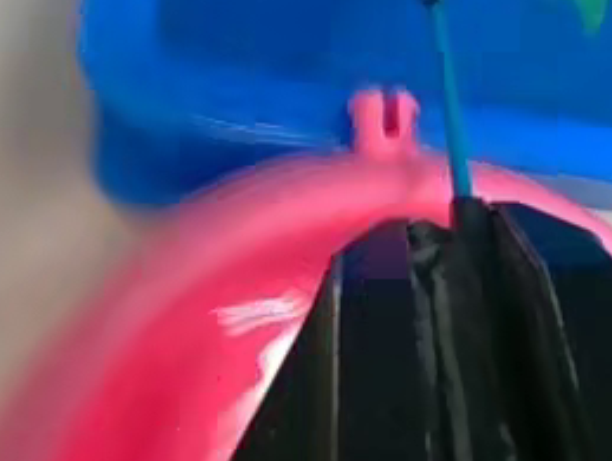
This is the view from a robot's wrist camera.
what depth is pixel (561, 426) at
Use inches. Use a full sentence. Seen from the camera, pixel (561, 426) lies at a depth of 2.4in.
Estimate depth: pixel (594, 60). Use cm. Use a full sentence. Measured from the camera, pixel (594, 60) is 21.4cm away.
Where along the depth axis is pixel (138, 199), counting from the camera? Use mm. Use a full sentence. From the viewpoint of this photo, pixel (138, 199) is 206mm away.
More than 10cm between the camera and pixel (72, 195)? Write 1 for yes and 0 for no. 1
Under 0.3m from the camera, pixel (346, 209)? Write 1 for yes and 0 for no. 1
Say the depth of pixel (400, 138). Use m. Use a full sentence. Pixel (400, 138) lies at roughly 0.126m from the camera.
